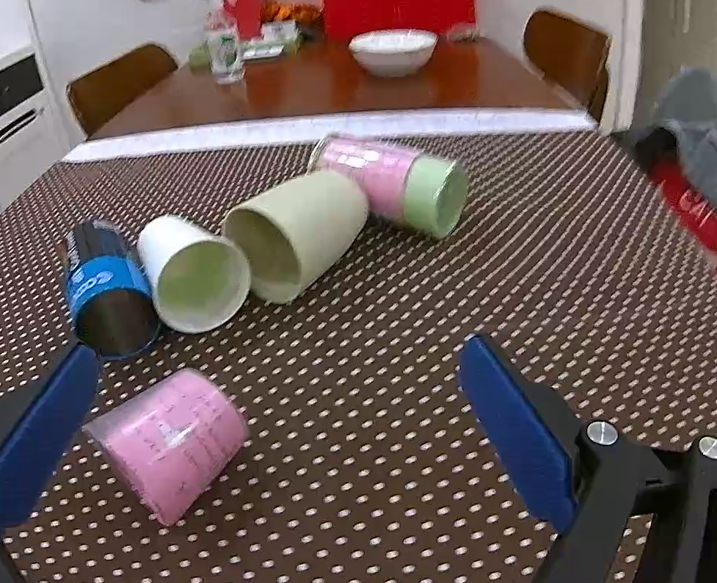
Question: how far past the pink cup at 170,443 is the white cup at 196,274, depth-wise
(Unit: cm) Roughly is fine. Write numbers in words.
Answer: Twelve centimetres

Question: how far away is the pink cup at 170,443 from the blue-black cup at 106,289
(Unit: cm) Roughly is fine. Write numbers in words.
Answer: Thirteen centimetres

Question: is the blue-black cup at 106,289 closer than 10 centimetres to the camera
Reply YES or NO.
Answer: NO

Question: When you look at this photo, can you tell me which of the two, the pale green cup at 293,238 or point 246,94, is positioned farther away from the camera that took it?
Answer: Point 246,94

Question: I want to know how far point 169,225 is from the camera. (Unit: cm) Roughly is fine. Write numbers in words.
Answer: Thirty-three centimetres

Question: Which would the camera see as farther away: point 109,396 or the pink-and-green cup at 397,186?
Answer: The pink-and-green cup at 397,186

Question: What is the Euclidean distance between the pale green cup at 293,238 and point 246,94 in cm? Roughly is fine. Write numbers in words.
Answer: Fifty-eight centimetres

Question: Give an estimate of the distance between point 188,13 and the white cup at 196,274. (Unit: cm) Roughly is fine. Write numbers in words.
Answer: One hundred twenty-seven centimetres

